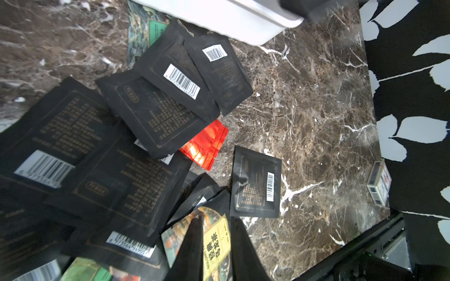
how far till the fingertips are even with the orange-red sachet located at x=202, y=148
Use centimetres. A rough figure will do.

8

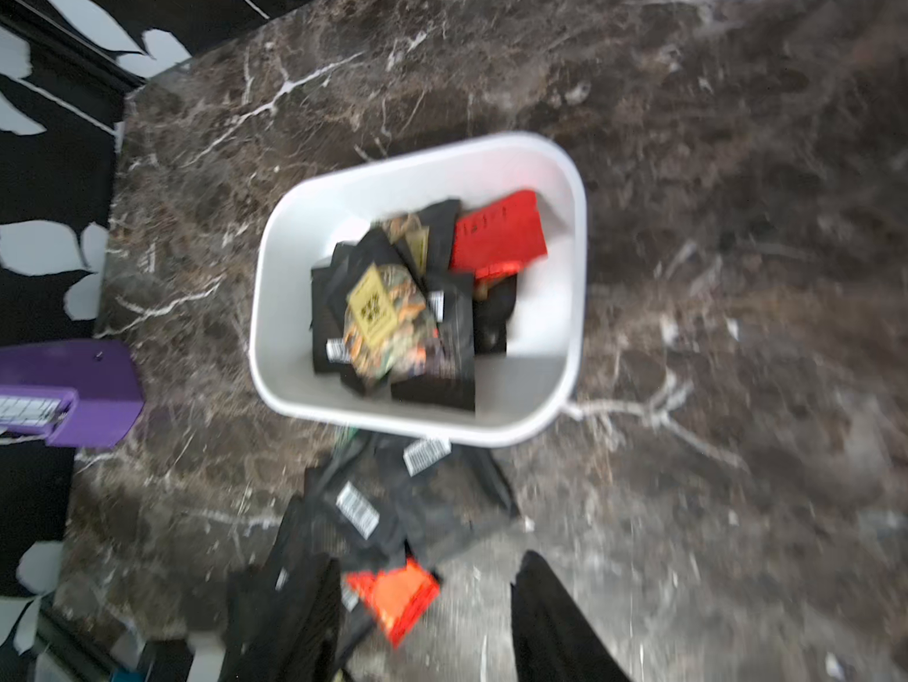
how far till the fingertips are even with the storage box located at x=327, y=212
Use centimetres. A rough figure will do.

27

